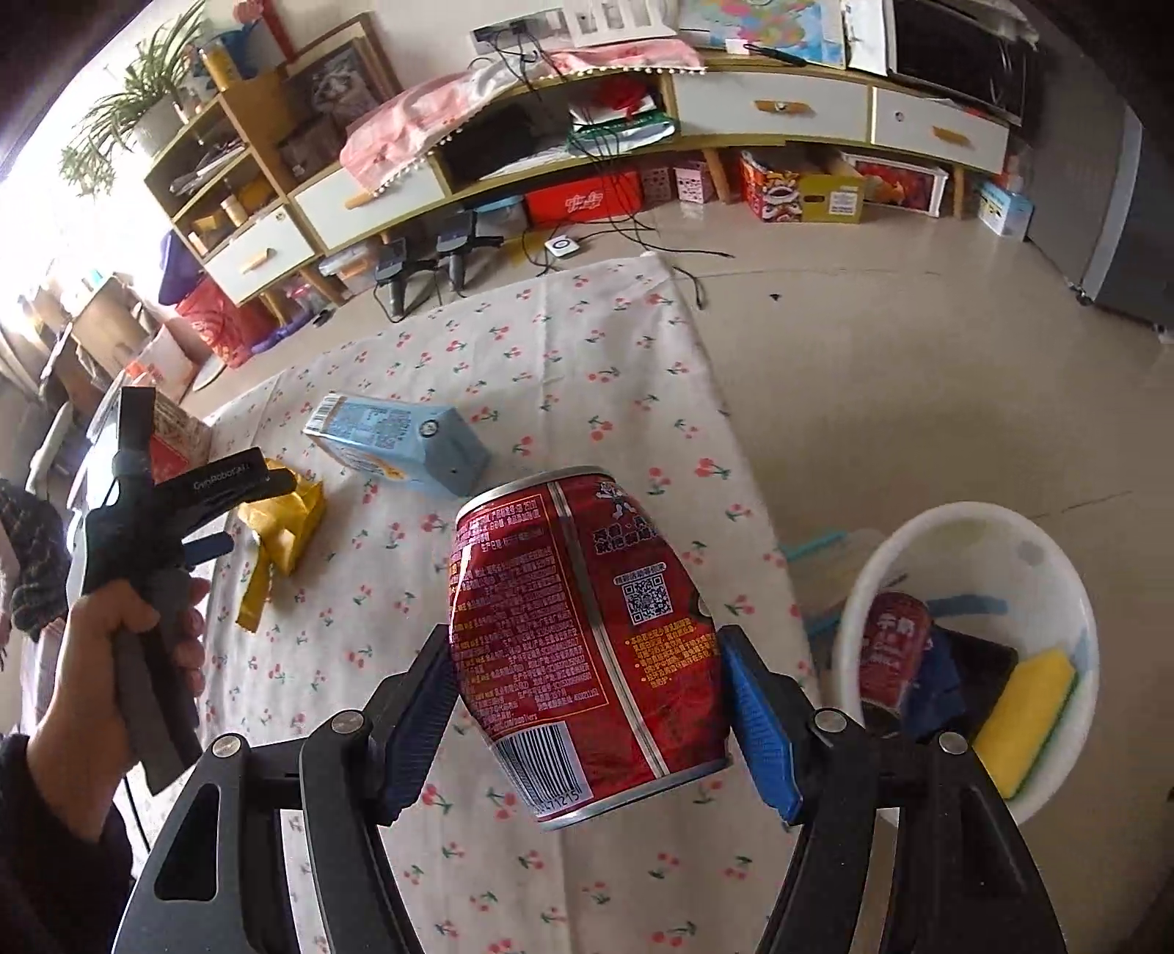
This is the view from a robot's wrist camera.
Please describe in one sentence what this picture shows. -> A gripper with blue-padded jaws holds a crumpled red can above a cloth-covered table in a living space, with a white bin to the right and a hand holding another gripper device to the left.
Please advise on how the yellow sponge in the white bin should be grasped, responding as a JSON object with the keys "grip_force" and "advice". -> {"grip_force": "light", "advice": "Grasp the sponge across its narrow sides and close the jaws gently, as it is soft and compresses easily."}
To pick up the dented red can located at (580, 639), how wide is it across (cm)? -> Maybe 6.0cm.
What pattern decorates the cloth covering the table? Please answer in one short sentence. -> The cloth bears a pattern of small red cherries with green leaves.
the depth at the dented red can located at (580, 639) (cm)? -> Its depth is about 9.6cm.
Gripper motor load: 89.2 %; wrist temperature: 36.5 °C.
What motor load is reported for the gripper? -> 89.2 %
